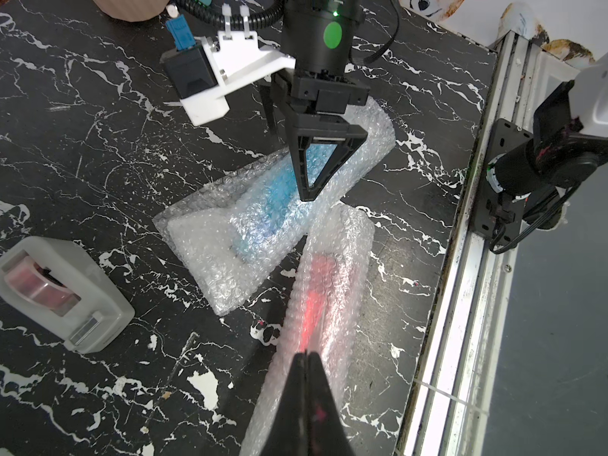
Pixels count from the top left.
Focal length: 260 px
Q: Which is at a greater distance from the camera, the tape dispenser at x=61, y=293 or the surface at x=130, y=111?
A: the surface at x=130, y=111
